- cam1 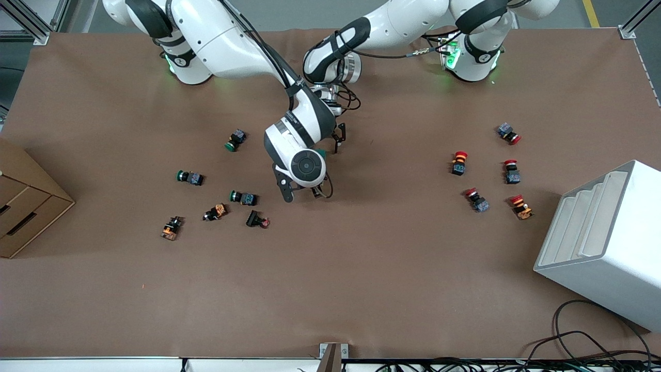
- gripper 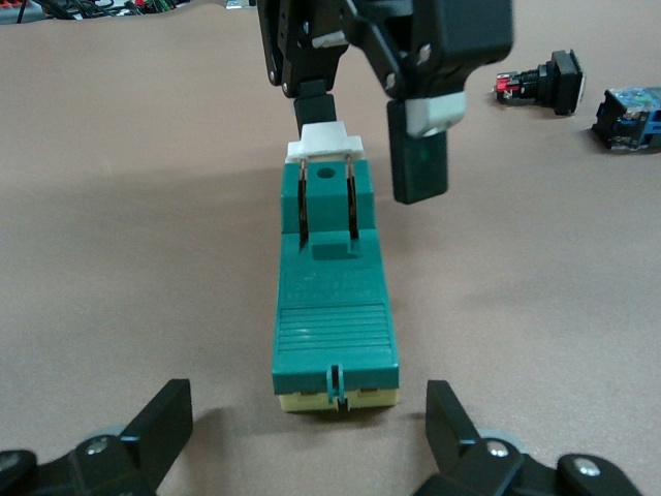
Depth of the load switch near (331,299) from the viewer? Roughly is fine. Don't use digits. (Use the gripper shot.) One hundred fifty-two millimetres.
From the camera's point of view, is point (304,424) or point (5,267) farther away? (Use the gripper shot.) Point (5,267).
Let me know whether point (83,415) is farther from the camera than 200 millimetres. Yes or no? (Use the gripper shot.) No.
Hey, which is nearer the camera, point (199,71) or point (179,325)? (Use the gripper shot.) Point (179,325).
